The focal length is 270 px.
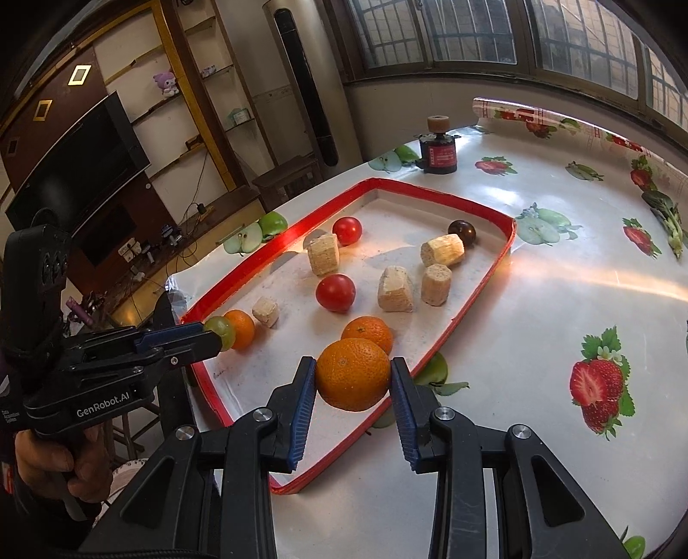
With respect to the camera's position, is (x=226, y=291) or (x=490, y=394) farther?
(x=226, y=291)

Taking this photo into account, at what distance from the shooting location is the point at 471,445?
6.2cm

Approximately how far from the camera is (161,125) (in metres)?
1.212

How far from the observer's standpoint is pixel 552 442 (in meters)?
0.115

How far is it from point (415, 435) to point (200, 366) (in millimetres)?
197

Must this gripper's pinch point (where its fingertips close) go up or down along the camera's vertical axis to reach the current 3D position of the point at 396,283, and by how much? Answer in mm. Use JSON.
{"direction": "up", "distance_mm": 46}

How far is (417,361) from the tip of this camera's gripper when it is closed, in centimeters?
7.2

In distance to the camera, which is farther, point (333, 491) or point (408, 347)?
point (408, 347)

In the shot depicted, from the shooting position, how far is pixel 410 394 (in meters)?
0.090

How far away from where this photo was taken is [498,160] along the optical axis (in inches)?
14.58

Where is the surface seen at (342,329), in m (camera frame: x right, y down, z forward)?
(-0.007, 0.028, 0.217)

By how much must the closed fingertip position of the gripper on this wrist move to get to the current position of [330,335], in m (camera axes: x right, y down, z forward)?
(-0.018, -0.004, 0.087)

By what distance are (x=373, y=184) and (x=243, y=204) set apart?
60.75 inches

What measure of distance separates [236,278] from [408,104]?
1.731m

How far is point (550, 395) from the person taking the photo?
136 mm

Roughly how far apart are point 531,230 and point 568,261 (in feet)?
0.193

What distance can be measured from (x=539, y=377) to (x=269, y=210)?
1754mm

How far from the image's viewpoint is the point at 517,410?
0.139m

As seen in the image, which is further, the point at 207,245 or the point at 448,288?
the point at 207,245

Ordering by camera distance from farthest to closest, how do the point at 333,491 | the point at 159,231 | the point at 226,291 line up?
the point at 159,231 > the point at 226,291 > the point at 333,491

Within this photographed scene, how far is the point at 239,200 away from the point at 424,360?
186.5 centimetres

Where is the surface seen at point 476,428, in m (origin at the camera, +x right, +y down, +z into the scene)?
(0.039, 0.041, 0.068)

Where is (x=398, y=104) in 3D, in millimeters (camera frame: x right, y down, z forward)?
(322, -1299, 1433)

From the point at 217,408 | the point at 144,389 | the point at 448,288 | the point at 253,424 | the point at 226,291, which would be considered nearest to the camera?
the point at 253,424

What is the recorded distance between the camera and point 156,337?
0.495 ft

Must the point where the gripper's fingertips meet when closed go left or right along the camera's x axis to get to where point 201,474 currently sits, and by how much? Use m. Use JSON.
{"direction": "left", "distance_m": 0.047}

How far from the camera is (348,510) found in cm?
12.5
